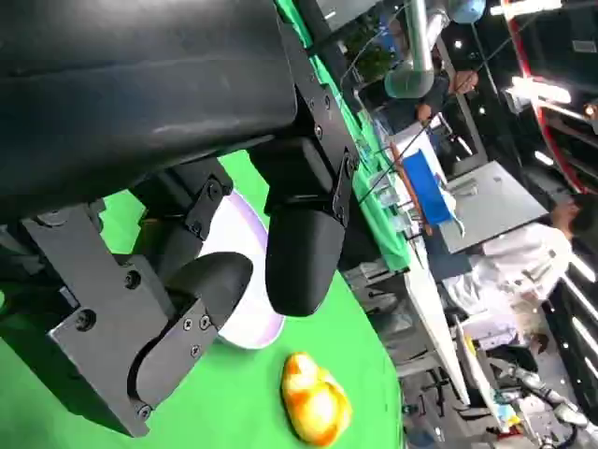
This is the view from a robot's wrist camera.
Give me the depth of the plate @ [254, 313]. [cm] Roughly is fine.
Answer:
Close to 42 cm.
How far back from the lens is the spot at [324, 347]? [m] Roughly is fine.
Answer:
About 0.56 m.
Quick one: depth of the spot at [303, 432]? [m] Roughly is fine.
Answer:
Around 0.39 m.
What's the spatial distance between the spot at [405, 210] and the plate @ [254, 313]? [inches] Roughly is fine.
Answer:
roughly 33 in
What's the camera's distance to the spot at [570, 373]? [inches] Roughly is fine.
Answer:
Approximately 174 in.
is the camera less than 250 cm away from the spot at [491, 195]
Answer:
Yep.
